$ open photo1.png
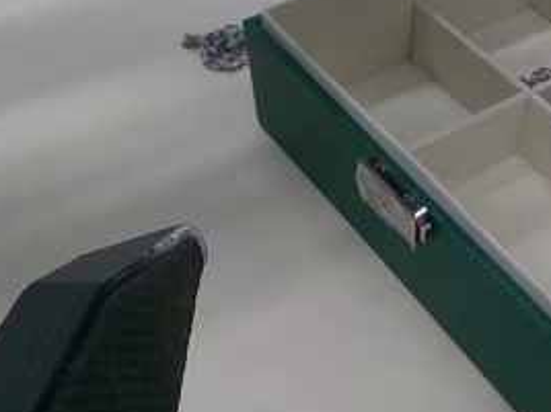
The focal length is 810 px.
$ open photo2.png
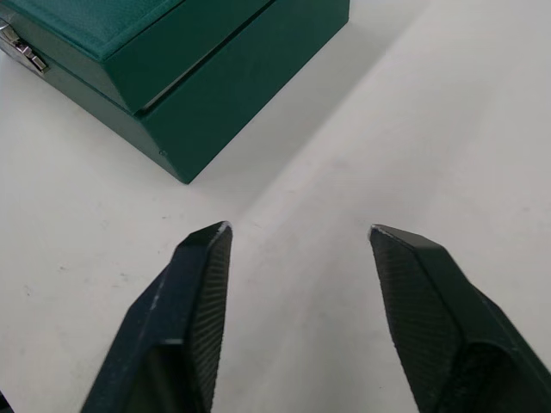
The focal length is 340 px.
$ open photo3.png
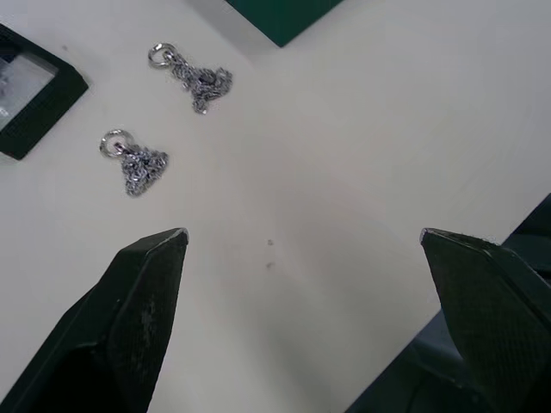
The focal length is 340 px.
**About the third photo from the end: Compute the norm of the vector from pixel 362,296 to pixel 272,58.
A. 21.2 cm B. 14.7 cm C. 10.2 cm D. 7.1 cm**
C

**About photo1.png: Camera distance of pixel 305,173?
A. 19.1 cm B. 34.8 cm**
B

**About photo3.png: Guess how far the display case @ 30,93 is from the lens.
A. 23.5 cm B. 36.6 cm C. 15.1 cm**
A

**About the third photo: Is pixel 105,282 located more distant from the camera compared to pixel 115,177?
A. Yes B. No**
B

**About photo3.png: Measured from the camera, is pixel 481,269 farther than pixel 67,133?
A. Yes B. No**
B

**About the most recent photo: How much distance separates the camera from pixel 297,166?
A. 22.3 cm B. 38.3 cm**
A

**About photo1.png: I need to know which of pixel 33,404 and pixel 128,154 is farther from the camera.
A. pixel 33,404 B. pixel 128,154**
B

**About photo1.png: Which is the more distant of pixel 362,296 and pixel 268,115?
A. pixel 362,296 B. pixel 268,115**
B

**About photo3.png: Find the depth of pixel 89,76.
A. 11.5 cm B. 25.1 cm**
B

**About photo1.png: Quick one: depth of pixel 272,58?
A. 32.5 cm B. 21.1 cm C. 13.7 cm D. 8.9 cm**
A

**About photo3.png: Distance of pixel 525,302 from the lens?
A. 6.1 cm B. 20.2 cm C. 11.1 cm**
A

